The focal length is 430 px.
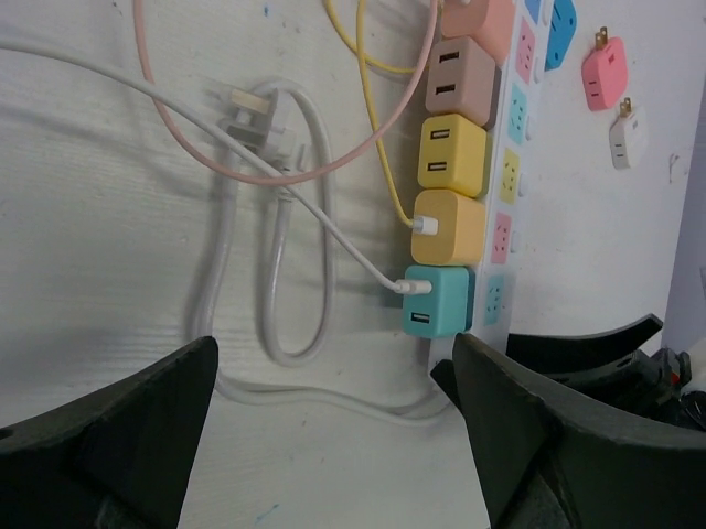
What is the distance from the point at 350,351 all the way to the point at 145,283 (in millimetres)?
128

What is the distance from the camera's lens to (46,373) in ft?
0.554

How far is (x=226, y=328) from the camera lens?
215mm

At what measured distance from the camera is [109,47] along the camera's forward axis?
170mm

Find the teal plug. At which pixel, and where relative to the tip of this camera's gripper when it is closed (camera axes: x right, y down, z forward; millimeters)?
(438, 301), offset (52, -6, 91)

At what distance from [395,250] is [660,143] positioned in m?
0.513

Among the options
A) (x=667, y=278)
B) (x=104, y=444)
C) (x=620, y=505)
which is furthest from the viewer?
(x=667, y=278)

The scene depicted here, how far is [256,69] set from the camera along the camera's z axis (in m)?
0.210

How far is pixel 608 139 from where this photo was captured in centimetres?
47.3

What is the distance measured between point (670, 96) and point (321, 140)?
592 millimetres

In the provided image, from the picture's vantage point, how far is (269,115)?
203 millimetres

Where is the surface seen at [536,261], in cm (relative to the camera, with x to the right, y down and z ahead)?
(16.6, -0.6, 40.3)

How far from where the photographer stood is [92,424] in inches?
3.09

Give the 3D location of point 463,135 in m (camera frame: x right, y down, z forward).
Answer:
(0.057, -0.073, 0.236)

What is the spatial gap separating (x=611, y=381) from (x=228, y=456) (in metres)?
0.199

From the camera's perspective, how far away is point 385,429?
11.72 inches

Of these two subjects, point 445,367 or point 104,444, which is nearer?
point 104,444

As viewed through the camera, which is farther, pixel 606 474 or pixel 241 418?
pixel 241 418
